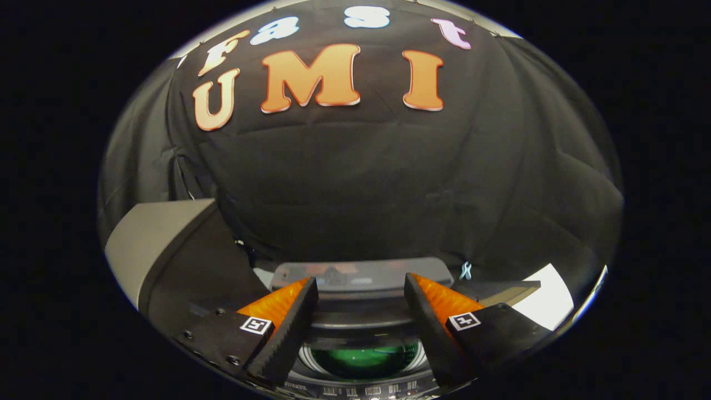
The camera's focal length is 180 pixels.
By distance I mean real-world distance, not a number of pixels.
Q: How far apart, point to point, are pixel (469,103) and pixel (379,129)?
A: Roughly 42.3 centimetres
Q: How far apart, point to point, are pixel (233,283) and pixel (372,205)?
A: Roughly 61.9 centimetres
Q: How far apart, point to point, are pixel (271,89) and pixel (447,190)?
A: Roughly 87.4 centimetres
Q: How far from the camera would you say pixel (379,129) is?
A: Roughly 59.4 centimetres
